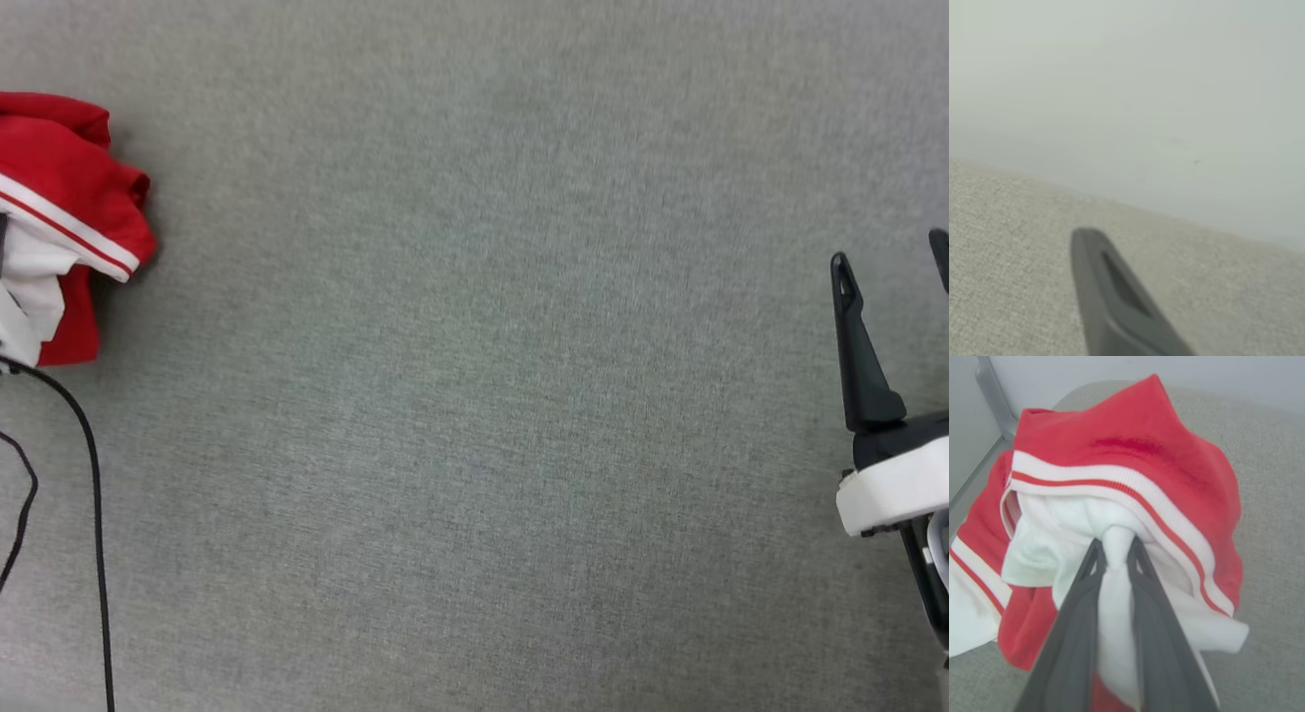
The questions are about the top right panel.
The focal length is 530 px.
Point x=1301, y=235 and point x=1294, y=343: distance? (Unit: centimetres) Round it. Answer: approx. 26 cm
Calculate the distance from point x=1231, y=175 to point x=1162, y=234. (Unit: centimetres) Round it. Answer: approx. 19 cm
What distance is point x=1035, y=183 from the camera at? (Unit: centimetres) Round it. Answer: approx. 34 cm
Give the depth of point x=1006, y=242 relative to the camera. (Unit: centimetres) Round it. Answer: approx. 27 cm
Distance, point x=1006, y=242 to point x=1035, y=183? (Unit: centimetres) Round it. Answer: approx. 8 cm
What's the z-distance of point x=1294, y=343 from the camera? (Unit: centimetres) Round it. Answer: approx. 26 cm
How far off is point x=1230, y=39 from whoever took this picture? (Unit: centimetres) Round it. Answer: approx. 44 cm
